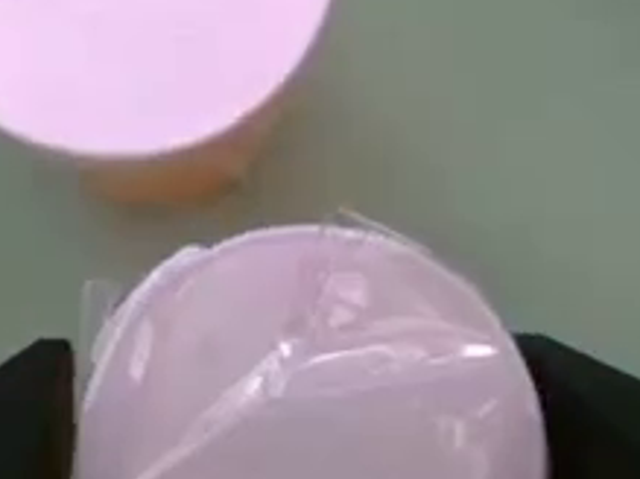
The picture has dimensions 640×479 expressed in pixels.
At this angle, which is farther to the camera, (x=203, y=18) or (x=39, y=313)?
(x=39, y=313)

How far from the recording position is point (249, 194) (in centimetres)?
15.9

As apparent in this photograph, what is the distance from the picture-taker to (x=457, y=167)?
0.163 meters

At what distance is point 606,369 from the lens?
10.1 cm

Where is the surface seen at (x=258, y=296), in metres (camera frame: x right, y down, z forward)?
(-0.006, 0.005, 0.090)

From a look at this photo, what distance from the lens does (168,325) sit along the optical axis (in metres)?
0.089

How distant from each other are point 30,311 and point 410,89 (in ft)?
0.241

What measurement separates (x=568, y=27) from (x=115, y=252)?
0.086 metres

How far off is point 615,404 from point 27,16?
0.067 metres

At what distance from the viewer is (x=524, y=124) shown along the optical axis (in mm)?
164

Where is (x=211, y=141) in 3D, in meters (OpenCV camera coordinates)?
(-0.011, -0.010, 0.093)

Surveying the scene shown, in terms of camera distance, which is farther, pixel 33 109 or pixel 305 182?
pixel 305 182

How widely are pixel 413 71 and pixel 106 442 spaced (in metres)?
0.097

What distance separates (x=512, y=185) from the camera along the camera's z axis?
16.3 cm

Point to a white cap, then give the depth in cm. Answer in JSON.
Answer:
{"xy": [308, 465], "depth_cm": 8.6}

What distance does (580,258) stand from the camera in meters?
0.163

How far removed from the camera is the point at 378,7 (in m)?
0.164

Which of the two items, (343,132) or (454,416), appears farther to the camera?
(343,132)
